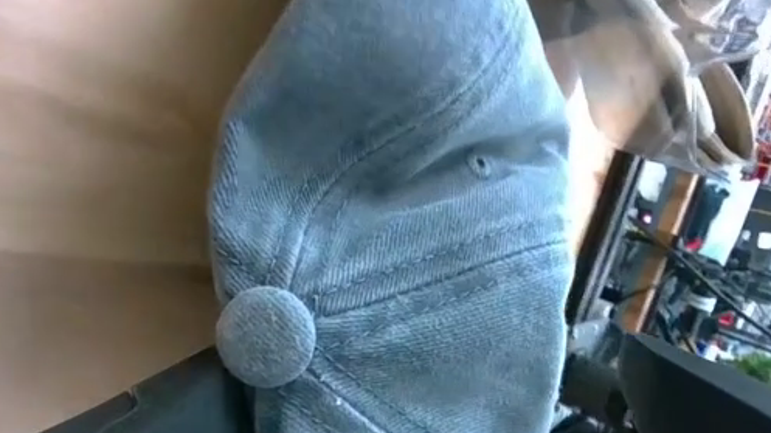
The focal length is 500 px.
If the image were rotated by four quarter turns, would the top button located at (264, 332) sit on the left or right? left
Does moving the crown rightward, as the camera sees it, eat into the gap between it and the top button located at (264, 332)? no
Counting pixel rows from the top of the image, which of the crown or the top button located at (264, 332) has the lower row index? the crown
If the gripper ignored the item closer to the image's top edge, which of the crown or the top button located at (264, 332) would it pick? the top button
